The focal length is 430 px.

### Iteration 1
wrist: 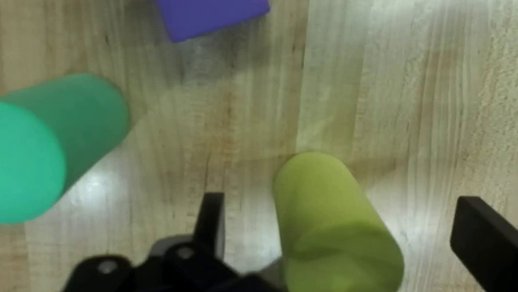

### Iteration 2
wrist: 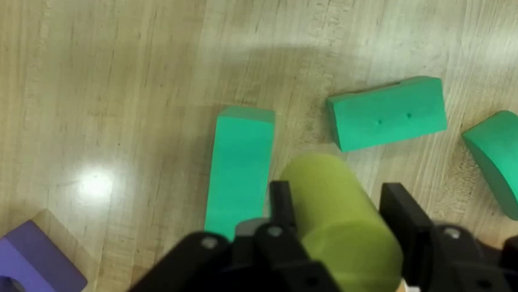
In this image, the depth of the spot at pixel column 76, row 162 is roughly 36.0 cm.
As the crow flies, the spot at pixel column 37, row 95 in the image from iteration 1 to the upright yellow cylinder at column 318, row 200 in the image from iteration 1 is 9.8 cm.
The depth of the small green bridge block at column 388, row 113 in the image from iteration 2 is 30.1 cm.
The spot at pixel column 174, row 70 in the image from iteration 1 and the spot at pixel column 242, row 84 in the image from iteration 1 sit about 3.1 cm from each other.
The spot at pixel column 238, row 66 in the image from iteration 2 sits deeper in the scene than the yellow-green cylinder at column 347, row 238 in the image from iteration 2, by 19.6 cm.
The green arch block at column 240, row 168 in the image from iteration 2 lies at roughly 27.2 cm from the camera.
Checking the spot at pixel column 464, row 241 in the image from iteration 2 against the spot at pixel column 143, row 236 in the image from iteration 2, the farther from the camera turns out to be the spot at pixel column 143, row 236 in the image from iteration 2.
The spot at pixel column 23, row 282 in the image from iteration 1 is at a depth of 22.6 cm.
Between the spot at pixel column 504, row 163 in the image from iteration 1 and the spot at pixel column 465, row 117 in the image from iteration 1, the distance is 3.1 cm.
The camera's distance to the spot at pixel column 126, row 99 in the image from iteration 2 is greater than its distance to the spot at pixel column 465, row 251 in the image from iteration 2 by 23.3 cm.
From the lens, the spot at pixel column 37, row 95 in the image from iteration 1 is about 13.9 cm away.
